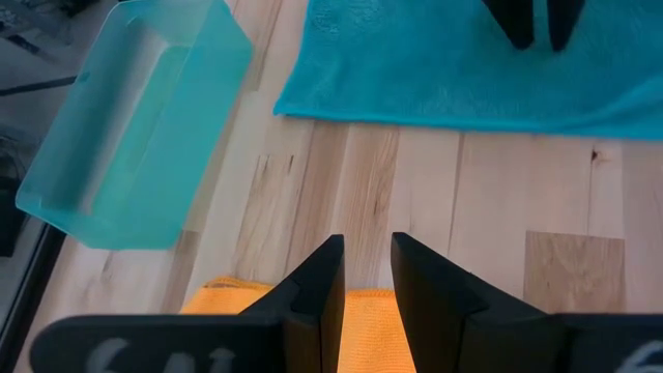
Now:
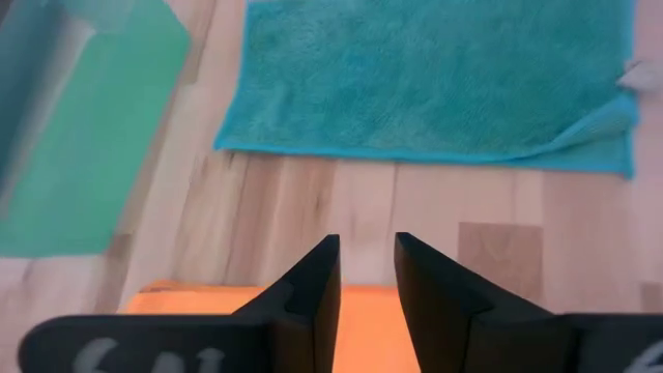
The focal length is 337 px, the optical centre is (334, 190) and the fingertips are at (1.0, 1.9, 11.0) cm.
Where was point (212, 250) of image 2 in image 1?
[272, 249]
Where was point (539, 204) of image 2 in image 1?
[620, 210]
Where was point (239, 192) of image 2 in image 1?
[298, 195]
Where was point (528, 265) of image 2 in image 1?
[608, 280]
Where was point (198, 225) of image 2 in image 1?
[258, 225]
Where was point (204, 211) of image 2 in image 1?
[264, 213]
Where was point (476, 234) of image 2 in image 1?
[545, 243]
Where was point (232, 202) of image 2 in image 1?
[291, 205]
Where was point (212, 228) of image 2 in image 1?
[272, 228]
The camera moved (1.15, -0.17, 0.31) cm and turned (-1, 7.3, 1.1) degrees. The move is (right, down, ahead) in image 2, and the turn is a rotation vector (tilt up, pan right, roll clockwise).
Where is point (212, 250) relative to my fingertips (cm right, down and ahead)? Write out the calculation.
In image 1: (272, 249)
Lens distortion: small
With the camera's turn undone = (272, 249) rotated by (1, -7.3, -1.1) degrees = (228, 246)
Shift in x = 228 − 212 = 16 px
Pixels from centre = 228 − 334 = -106 px
Depth = (focal length × move right − pixels from centre × move ahead) ÷ shift = (337 × 1.15 − (-106) × 0.31) ÷ 16 = (387.55 − (-32.86)) ÷ 16 = 420.41 ÷ 16 = 26.3 cm
Right of the camera = (x − centre x) × depth ÷ focal length = (212 − 334) × 26.3 ÷ 337 = -9.5 cm
Down from the camera = (y − centre y) × depth ÷ focal length = (250 − 190) × 26.3 ÷ 337 = 4.7 cm
Offset = (right, down, depth) − fingertips = (-9.5, 4.7, 26.3) − (1.0, 1.9, 11.0) = (-10.5, 2.8, 15.3) cm
Would closing now pinch that exact spot? no
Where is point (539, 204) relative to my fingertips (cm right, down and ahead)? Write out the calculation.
In image 1: (620, 210)
Lens distortion: small, but the point shifts too little to triangulate reliably
Depth by eye ≈ 20.6 cm
Right of the camera ≈ 12.7 cm
Down from the camera ≈ 0.9 cm
Offset = (right, down, depth) − fingertips = (12.7, 0.9, 20.6) − (1.0, 1.9, 11.0) = (11.7, -1.0, 9.6) cm
Would closing now pinch that exact spot? no
